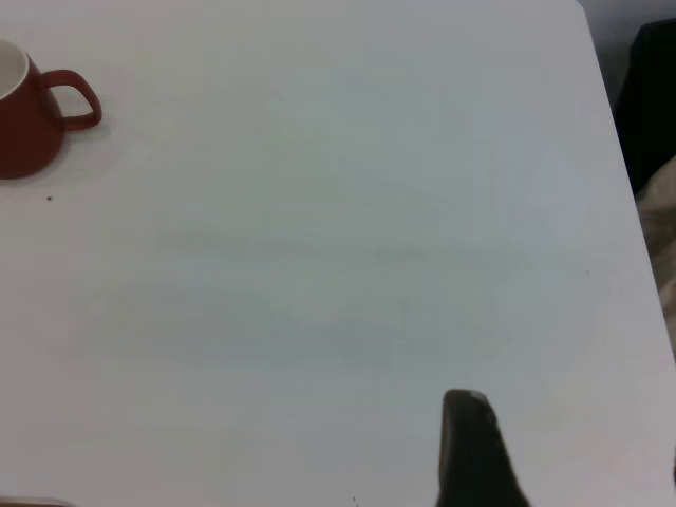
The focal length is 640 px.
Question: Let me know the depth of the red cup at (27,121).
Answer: 49.6 centimetres

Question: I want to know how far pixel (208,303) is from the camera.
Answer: 49.9 centimetres

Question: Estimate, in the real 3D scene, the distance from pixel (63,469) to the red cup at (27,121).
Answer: 25.9 centimetres

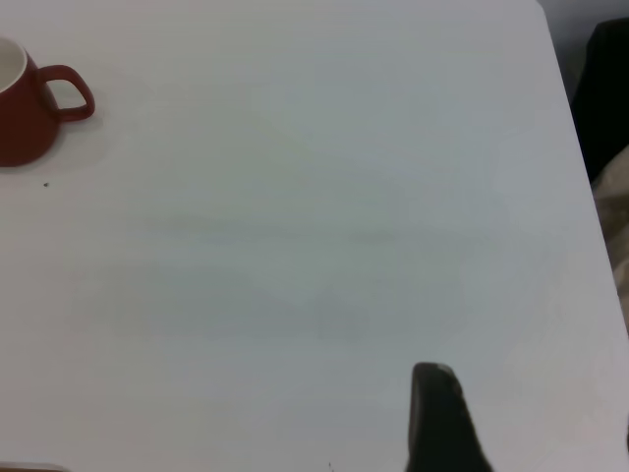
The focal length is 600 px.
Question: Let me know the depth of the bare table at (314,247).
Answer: 52.1 centimetres

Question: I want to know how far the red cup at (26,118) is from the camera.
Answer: 49.9 centimetres

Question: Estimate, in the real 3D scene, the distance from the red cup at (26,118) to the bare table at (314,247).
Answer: 26.3 centimetres

